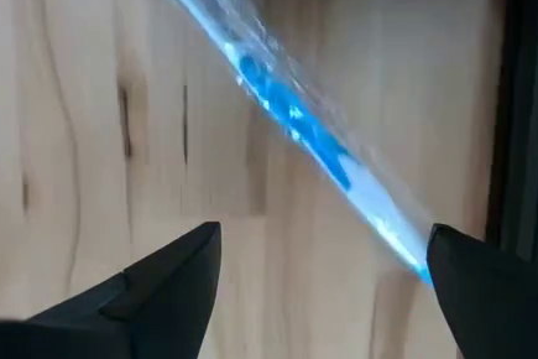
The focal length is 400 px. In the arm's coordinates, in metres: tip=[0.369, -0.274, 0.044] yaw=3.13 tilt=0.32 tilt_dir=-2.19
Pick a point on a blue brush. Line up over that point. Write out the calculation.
Blue brush: at (307, 133)
Going straight down, the gripper lands at: (291, 206)
Gap right in the image ≈ 0.006 m
Gap up in the image ≈ 0.028 m
Image right, in the arm's axes = (cos(yaw), sin(yaw)) = (cos(3.13), sin(3.13)) = (-1.000, 0.012)
Image up, in the arm's axes = (-sin(yaw), cos(yaw)) = (-0.012, -1.000)
Move = gap right × image right + gap up × image up = 0.006 × (-1.000, 0.012) + 0.028 × (-0.012, -1.000) = (-0.006, -0.028) m
New position = tip + move = (0.369, -0.274) + (-0.006, -0.028) = (0.363, -0.302) m
Length of the move = √((-0.006)² + (-0.028)²) = 0.029 m
Lined up before moving (within 0.02 m)? 0.029 ≥ 0.02, so no
